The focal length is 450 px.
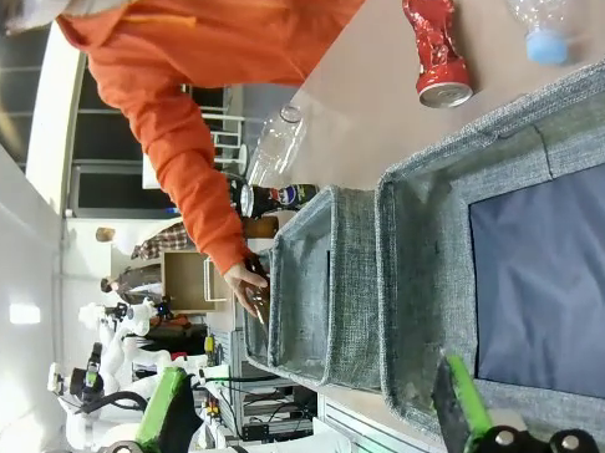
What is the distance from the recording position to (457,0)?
40.9 cm

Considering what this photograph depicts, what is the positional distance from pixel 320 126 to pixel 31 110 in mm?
5131

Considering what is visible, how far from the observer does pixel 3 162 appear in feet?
10.894

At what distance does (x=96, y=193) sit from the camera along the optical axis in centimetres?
522.0

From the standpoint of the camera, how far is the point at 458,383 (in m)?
0.118

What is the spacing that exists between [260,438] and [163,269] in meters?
1.134

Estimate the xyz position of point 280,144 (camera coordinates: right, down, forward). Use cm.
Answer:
(-4.4, -16.4, 89.9)

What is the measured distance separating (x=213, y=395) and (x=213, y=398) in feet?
0.240

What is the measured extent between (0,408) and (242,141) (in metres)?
3.810

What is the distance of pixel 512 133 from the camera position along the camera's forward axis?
283 mm

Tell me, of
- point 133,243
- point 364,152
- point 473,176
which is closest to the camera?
point 473,176

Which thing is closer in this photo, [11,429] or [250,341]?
[250,341]

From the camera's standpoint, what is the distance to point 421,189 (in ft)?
1.336

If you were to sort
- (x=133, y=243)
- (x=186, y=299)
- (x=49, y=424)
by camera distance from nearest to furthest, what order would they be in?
(x=186, y=299) → (x=49, y=424) → (x=133, y=243)

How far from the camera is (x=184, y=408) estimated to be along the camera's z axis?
0.411ft

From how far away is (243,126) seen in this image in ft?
17.123

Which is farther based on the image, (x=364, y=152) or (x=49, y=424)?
(x=49, y=424)

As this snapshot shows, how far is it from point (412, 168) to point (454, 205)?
6.8cm

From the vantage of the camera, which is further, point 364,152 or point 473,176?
point 364,152

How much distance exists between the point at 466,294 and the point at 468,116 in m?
0.169

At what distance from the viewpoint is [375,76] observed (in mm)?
591

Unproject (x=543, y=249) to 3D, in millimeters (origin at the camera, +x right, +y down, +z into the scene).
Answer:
(184, 16, 312)

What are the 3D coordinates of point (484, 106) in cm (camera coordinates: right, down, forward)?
(16.7, -11.2, 38.3)
